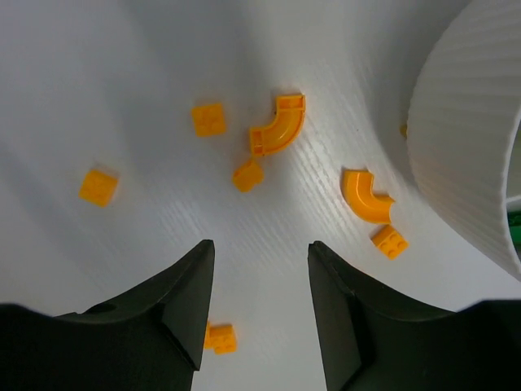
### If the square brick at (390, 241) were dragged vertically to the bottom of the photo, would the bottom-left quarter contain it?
no

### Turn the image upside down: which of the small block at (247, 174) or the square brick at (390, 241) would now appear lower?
the small block

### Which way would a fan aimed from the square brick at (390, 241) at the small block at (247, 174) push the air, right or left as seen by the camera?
left

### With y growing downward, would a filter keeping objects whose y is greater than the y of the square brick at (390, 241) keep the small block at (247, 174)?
no

